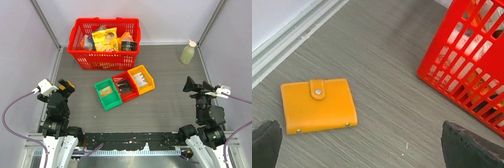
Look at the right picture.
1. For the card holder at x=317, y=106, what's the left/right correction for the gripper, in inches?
left: 2.6
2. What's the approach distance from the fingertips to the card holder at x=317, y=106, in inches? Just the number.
6.4
